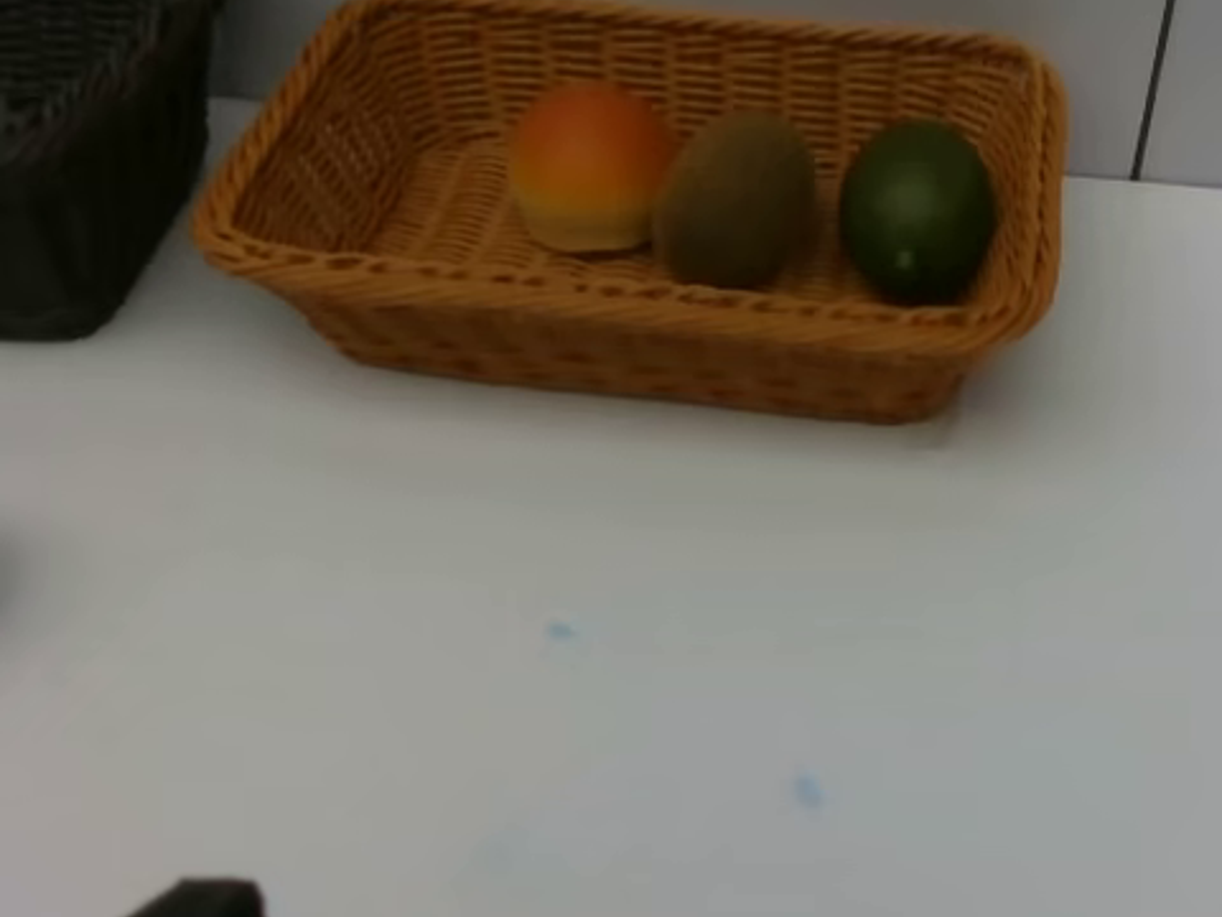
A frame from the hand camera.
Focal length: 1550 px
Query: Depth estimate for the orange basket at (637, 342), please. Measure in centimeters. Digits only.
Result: 52.6
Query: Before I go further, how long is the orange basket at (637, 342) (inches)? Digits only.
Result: 11.5
